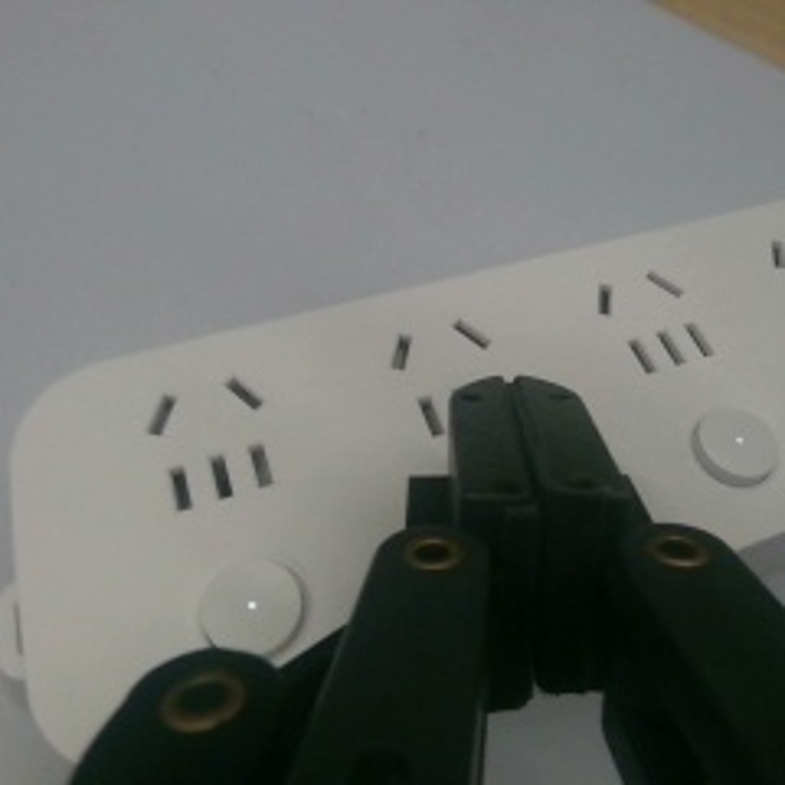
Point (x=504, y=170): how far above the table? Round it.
It's 0 inches up.
